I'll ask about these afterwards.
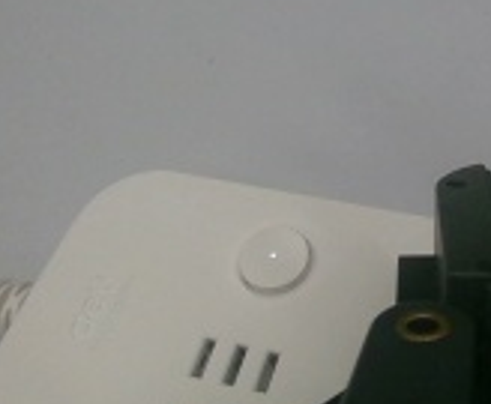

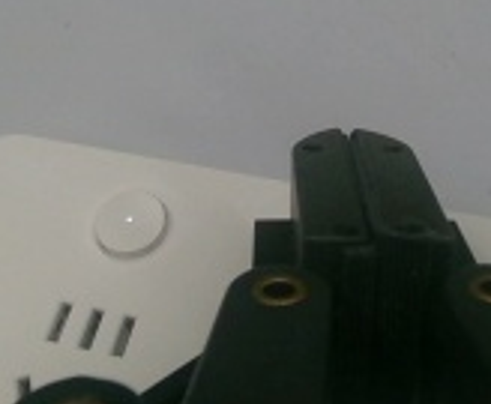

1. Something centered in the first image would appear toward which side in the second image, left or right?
left
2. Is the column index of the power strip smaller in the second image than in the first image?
yes
